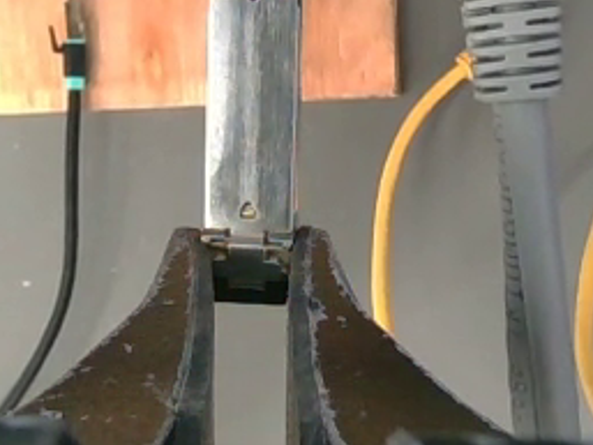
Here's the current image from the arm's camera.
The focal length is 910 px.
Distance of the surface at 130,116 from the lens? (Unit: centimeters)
Somewhere near 41.8cm.
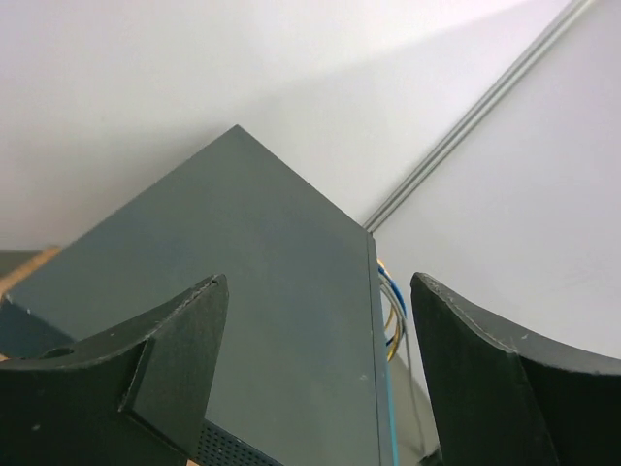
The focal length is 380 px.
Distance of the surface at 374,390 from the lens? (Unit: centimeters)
Somewhere near 34.7cm.
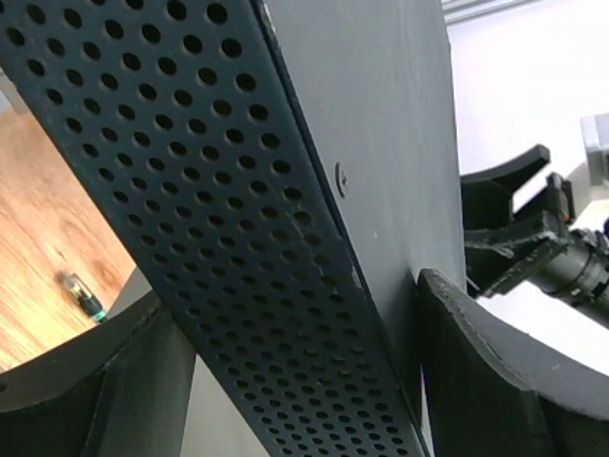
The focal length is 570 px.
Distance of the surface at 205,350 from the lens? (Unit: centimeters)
Somewhere near 12.5cm.
